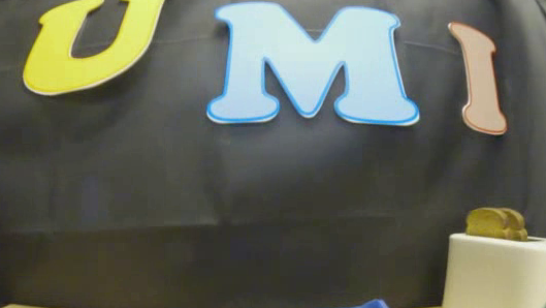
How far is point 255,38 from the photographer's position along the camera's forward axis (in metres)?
0.67

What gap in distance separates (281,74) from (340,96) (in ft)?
0.40

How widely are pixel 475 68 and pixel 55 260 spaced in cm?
106.1

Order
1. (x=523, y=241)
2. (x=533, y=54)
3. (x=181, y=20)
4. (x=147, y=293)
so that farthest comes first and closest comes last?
(x=533, y=54) > (x=181, y=20) > (x=147, y=293) > (x=523, y=241)

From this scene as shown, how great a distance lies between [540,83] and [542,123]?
0.16 m

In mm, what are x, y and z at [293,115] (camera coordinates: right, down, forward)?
(37, -84, 629)

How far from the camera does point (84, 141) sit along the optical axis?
584 millimetres

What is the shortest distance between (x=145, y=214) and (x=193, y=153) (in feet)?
0.50

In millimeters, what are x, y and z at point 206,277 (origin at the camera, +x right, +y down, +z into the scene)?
(-124, 250, 563)

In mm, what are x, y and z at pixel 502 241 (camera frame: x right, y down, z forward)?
(371, 133, 429)

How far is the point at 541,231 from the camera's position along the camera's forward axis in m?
0.65

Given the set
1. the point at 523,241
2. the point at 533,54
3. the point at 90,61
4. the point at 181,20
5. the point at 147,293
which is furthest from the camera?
the point at 533,54

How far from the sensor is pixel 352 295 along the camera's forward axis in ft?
1.89

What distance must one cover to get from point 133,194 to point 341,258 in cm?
41.2

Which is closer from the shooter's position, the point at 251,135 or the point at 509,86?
the point at 251,135

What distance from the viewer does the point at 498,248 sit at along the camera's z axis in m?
0.43

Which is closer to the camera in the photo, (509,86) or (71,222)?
(71,222)

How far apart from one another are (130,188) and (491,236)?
658 mm

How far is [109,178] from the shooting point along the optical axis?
577mm

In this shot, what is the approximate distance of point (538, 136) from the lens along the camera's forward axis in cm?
69.7

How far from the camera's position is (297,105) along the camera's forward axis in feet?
2.07

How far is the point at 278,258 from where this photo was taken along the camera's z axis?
0.58m

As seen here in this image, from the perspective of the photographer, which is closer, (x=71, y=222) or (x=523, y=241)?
(x=523, y=241)
